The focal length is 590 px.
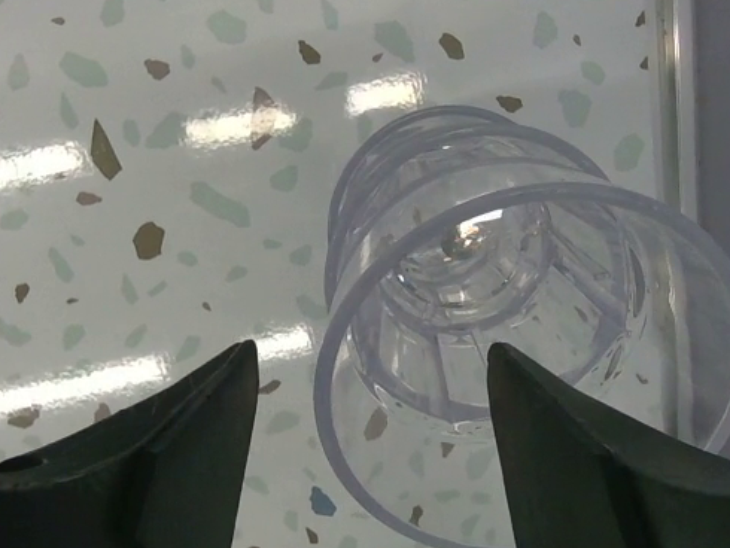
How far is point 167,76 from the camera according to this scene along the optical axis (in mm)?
266

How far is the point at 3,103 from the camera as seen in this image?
0.263 meters

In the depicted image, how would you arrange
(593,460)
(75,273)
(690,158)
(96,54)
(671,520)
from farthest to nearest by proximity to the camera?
(690,158) → (75,273) → (96,54) → (593,460) → (671,520)

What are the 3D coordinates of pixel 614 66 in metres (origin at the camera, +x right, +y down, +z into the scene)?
(0.120, -0.100, 0.280)

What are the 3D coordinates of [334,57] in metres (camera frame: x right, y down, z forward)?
(-0.014, -0.099, 0.269)

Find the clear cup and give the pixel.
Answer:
(529,291)

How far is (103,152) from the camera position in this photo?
272 mm

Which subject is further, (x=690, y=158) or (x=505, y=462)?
(x=690, y=158)

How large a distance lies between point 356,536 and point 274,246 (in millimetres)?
179

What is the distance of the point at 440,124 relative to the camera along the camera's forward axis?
28.1 centimetres

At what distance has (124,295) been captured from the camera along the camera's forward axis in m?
0.291

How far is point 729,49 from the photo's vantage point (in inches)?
11.62

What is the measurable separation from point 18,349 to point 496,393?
25.8 cm

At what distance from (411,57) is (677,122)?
0.471ft

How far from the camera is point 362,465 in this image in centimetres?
32.7

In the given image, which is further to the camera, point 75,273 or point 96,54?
point 75,273

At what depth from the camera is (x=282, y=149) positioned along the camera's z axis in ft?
0.913

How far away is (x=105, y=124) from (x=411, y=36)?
0.146m
